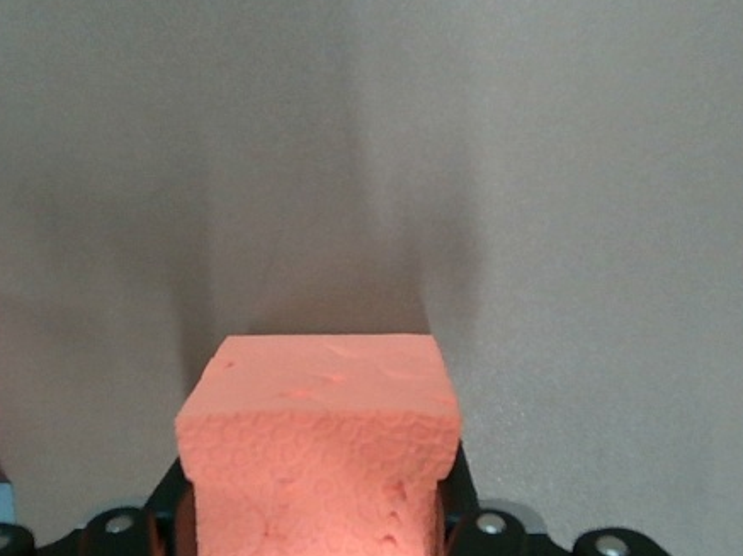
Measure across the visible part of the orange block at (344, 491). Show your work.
True size: about 5.0 cm
Edge pixels: (194, 491), (439, 491)
Size in the image = 439 - 194 = 245 px
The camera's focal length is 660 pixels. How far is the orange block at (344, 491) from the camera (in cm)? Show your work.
Depth = focal length * true size / size in the image = 660 * 5.0 / 245 = 13.5 cm
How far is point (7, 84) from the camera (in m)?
0.18
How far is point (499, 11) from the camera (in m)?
0.18
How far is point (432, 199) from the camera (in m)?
0.18
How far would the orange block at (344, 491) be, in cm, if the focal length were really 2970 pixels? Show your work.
Depth = focal length * true size / size in the image = 2970 * 5.0 / 245 = 60.6 cm
